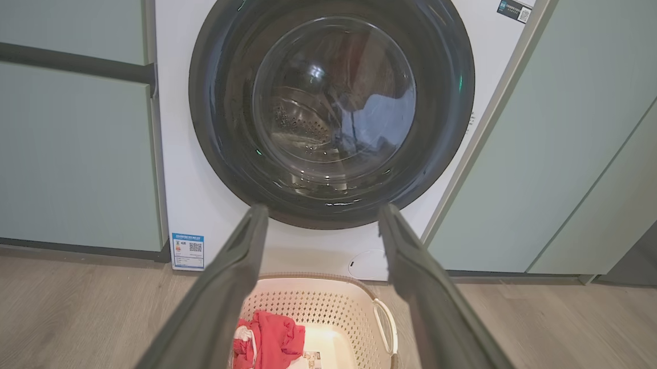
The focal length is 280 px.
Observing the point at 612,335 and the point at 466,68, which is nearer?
the point at 466,68

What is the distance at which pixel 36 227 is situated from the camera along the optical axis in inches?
22.95

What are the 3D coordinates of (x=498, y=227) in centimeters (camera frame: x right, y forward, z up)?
(46.3, 75.5, -11.9)

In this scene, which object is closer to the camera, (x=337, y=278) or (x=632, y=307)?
(x=337, y=278)

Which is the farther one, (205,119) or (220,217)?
(220,217)

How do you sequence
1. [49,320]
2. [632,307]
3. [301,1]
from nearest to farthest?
[301,1] < [49,320] < [632,307]

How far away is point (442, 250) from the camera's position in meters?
0.77

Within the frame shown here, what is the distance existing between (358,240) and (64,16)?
0.68 metres

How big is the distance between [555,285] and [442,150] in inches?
35.57

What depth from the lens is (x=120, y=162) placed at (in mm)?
522

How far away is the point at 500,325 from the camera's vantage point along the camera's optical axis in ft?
2.61

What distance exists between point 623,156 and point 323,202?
31.07 inches

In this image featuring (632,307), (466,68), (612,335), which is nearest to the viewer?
(466,68)

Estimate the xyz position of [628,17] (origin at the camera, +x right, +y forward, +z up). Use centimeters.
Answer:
(57.6, 48.9, 32.1)

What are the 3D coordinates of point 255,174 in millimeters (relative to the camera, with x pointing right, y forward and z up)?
(-139, 540, 18)

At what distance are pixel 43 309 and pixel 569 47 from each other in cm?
119.1

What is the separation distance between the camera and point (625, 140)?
657 millimetres

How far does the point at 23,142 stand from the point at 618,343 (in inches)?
63.14

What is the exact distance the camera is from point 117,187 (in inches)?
21.67

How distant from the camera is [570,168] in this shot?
0.68m

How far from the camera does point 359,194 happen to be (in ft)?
1.93

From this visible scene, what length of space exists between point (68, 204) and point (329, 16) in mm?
623

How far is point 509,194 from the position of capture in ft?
2.26
